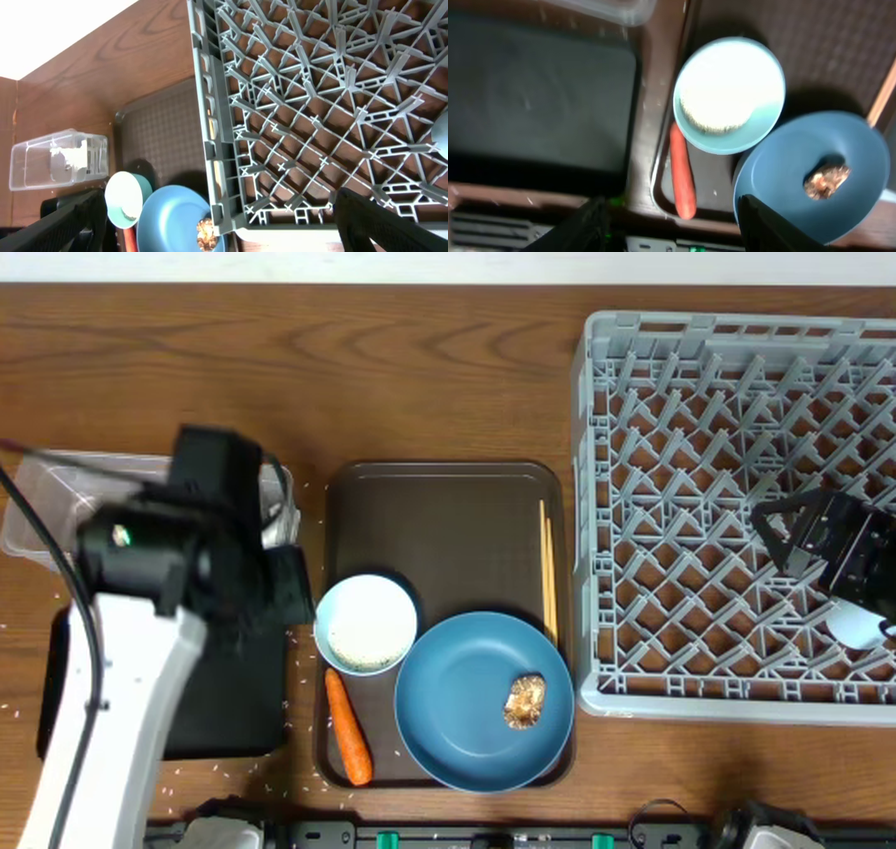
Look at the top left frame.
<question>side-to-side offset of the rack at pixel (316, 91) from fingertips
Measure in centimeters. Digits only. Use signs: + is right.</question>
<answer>14.9</answer>
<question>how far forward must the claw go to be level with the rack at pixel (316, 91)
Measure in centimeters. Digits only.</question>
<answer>28.3</answer>
